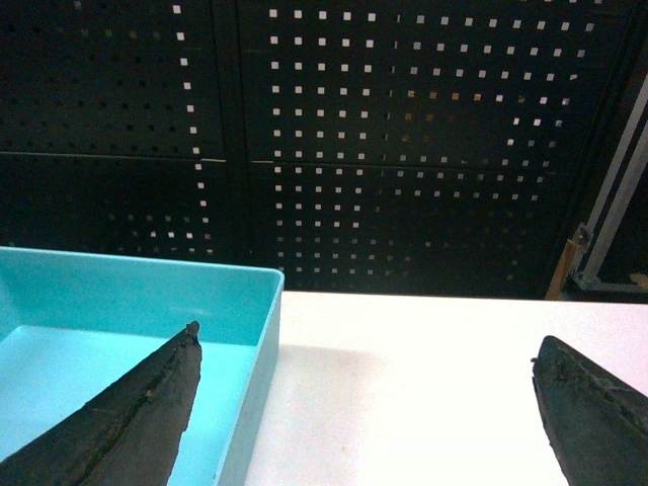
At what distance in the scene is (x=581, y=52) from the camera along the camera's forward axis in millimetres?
641

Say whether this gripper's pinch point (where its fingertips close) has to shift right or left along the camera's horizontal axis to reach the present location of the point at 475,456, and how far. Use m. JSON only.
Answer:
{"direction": "right", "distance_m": 0.114}

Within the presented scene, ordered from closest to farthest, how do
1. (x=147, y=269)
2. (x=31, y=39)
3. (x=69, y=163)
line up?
(x=147, y=269) → (x=31, y=39) → (x=69, y=163)

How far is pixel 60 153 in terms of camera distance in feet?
2.40

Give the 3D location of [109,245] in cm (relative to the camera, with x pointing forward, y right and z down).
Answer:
(83.0, -45.6, -1.2)

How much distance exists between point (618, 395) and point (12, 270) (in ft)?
1.72

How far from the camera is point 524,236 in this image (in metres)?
0.81

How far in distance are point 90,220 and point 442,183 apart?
2.267 feet

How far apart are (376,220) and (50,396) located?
573mm

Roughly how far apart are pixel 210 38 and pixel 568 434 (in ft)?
2.29

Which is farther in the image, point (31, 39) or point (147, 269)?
point (31, 39)

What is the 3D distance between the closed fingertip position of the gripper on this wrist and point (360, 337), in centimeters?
36.9

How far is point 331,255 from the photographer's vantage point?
82.9 cm

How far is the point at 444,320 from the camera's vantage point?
49.0 centimetres

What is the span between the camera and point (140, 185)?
0.76 metres

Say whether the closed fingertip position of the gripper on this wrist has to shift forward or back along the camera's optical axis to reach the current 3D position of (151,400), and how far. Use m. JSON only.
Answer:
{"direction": "back", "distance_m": 0.025}

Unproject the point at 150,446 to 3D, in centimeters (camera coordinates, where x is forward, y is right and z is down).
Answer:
(7.8, -3.5, 3.8)

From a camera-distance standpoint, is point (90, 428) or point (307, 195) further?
point (307, 195)

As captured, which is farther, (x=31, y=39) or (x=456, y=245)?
(x=456, y=245)

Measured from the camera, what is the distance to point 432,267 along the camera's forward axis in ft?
2.77

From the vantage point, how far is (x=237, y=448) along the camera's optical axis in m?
0.27

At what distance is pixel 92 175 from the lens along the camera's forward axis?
2.467 feet

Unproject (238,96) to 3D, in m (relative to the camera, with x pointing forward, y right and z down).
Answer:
(0.670, -0.154, -0.257)

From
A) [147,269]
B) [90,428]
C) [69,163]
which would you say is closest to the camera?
[90,428]

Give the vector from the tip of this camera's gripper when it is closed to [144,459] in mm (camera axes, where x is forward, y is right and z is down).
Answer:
(-25, -45, 17)

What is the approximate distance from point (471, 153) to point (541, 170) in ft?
0.47

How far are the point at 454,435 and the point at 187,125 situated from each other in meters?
0.62
